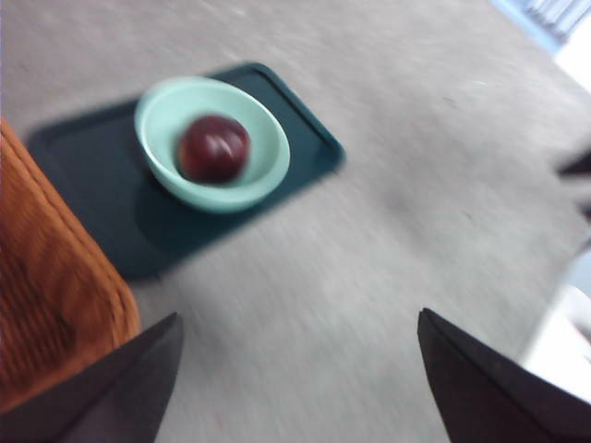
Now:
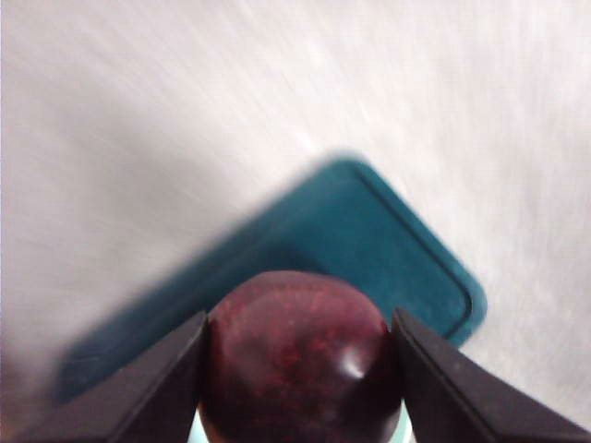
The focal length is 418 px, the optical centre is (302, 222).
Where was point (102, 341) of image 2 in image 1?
[72, 129]
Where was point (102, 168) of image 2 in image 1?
[81, 36]
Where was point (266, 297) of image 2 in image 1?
moved
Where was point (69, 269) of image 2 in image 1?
[50, 87]
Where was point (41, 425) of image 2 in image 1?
on the gripper
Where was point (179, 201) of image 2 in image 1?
[136, 66]
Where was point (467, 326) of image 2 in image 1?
[332, 168]
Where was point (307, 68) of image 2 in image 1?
[234, 15]
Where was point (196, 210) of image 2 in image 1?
[148, 73]
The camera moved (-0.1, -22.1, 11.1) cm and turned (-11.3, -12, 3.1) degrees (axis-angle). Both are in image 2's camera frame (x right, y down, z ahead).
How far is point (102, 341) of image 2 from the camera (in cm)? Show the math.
In image 1: (72, 129)
Lens distortion: small
Without the rotation = (72, 129) rotated by (11.3, 12, -3.1) degrees = (159, 60)
Shift in y = 60 - 341 = -281 px
Pixels from centre = 60 - 222 = -162 px
Depth = (focal length * move down - pixels from centre * move ahead) / shift = (418 * (-22.1) - (-162) * 11.1) / (-281) = (-9237.8 - (-1798.2)) / (-281) = -7439.6 / (-281) = 26.5 cm
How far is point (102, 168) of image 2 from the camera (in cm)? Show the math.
In image 1: (81, 36)
Lens distortion: small
Without the rotation = (81, 36) rotated by (11.3, 12, -3.1) degrees = (155, -40)
Shift in y = -40 - 168 = -208 px
Pixels from centre = -40 - 222 = -262 px
Depth = (focal length * move down - pixels from centre * move ahead) / shift = (418 * (-22.1) - (-262) * 11.1) / (-208) = (-9237.8 - (-2908.2)) / (-208) = -6329.6 / (-208) = 30.4 cm
